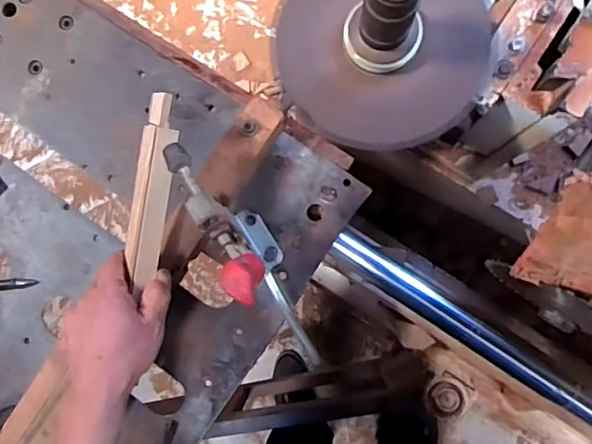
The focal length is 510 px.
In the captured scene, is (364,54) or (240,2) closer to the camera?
(364,54)

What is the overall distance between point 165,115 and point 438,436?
44.15 inches

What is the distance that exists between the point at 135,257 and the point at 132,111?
8.00 inches

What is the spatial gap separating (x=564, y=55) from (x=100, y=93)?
49.8cm

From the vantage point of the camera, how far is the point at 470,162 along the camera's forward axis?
0.839 meters

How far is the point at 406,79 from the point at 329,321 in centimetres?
85.0

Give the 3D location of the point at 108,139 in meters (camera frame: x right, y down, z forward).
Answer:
(-0.218, -0.096, 0.576)

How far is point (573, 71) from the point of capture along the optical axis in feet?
1.736

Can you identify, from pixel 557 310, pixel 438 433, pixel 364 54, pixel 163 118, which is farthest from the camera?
pixel 438 433

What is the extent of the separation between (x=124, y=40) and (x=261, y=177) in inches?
8.83

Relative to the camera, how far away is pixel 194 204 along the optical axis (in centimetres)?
36.9

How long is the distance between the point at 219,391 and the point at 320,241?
19.1 centimetres

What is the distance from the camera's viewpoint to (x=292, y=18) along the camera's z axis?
56.6cm

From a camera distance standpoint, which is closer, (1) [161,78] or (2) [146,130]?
(2) [146,130]

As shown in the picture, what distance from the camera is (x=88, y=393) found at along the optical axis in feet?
1.351

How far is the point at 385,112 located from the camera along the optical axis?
581mm

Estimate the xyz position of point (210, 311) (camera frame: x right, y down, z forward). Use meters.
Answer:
(-0.093, 0.095, 0.541)

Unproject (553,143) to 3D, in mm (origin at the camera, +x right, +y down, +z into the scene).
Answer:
(416, -128, 874)

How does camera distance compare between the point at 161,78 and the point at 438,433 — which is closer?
the point at 161,78

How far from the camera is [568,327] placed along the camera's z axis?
61.1 cm

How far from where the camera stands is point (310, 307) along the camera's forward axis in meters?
1.309

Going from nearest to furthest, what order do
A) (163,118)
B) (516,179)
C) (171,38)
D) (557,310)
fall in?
(163,118) < (557,310) < (516,179) < (171,38)

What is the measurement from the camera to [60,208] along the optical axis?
0.577 metres
